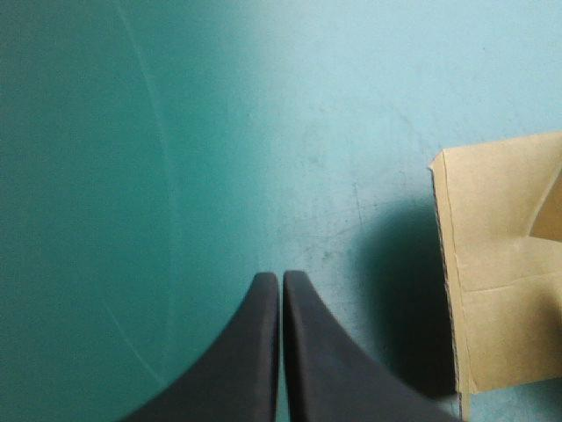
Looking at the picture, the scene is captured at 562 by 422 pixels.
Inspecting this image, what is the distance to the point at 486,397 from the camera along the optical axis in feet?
1.053

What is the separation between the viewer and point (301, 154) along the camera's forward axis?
0.373 meters

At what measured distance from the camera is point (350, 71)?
1.298ft

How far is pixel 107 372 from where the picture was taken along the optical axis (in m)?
0.325

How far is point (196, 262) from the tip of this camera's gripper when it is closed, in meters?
0.238

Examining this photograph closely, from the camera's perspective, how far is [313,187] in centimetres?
36.5

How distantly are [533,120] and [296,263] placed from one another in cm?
24.2

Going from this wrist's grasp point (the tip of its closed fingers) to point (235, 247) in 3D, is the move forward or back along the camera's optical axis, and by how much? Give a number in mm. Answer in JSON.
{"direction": "forward", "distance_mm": 230}

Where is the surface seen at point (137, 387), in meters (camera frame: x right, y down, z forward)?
(-0.103, 0.146, 0.322)

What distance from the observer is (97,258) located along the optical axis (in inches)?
13.68

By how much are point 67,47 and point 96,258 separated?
0.656 ft

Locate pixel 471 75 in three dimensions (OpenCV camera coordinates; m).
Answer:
(0.174, -0.103, 0.395)

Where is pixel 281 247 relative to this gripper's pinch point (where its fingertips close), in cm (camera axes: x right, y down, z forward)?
(0.1, 1.6, 23.1)

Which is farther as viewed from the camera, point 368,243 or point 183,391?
point 368,243

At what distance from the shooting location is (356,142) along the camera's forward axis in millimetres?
377

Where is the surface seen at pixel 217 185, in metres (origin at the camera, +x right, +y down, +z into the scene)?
(-0.051, -0.003, 0.365)

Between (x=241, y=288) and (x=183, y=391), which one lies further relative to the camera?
(x=241, y=288)

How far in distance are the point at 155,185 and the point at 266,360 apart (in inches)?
12.08

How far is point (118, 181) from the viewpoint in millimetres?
365

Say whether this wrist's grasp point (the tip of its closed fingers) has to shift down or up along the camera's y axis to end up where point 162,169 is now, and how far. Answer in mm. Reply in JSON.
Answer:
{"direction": "up", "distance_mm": 48}

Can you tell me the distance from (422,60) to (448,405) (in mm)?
287

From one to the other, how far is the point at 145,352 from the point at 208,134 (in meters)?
0.182

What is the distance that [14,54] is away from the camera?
400 mm

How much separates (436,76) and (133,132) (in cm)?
27.5

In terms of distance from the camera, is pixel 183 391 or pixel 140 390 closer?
pixel 183 391
